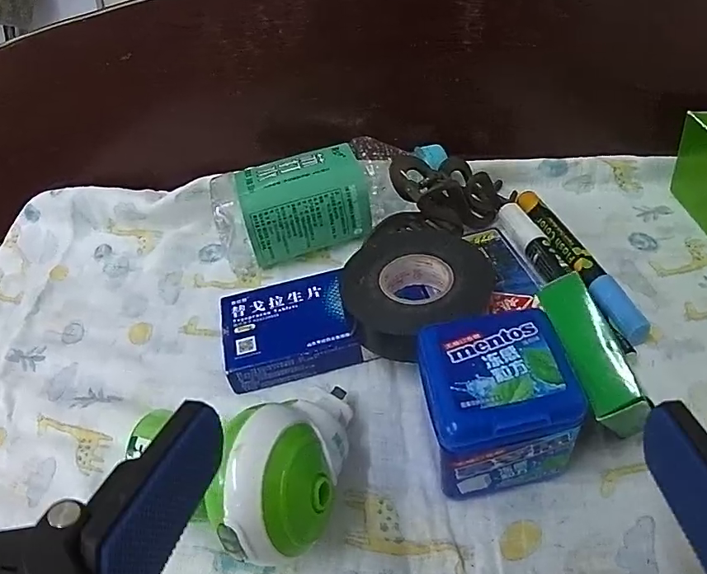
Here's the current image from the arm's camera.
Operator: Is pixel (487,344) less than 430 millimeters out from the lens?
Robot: yes
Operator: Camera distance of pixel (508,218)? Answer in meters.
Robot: approximately 0.303 meters
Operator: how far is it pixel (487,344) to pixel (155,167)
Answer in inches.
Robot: approximately 11.4 inches
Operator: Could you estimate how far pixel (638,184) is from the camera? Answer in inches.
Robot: approximately 13.1 inches
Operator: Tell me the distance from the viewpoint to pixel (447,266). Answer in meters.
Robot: approximately 0.242 meters
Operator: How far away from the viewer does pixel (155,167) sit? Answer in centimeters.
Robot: approximately 35.5 centimeters
